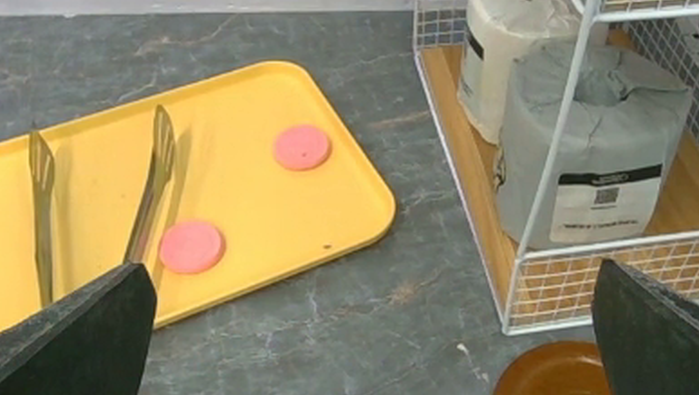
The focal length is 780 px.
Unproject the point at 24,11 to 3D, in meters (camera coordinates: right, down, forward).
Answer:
(-0.317, -0.182, 0.771)

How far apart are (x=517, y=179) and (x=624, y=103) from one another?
8.0 cm

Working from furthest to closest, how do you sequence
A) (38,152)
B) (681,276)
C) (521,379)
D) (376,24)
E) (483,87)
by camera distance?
(376,24)
(38,152)
(483,87)
(681,276)
(521,379)

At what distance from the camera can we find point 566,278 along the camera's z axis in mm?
507

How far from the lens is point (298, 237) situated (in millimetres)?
559

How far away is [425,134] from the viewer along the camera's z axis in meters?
0.631

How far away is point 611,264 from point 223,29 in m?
0.644

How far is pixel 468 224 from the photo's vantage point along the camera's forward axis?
1.849 feet

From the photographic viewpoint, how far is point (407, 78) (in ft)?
2.229

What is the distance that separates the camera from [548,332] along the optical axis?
499 millimetres

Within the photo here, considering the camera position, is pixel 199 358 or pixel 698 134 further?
pixel 698 134

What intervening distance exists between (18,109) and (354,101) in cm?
28.6

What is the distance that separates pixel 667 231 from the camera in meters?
0.531

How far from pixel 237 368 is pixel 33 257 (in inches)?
7.00

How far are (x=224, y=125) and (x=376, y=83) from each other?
0.136 meters

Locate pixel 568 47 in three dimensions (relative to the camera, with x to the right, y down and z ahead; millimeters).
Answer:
(143, -98, 501)

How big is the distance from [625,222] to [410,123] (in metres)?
0.209

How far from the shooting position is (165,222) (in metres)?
0.573

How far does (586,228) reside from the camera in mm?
494

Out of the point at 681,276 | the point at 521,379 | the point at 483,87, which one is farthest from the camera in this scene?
the point at 483,87

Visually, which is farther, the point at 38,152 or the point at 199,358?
the point at 38,152

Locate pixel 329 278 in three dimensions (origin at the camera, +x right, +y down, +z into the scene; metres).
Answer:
(-0.013, 0.056, 0.537)

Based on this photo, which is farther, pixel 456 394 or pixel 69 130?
pixel 69 130
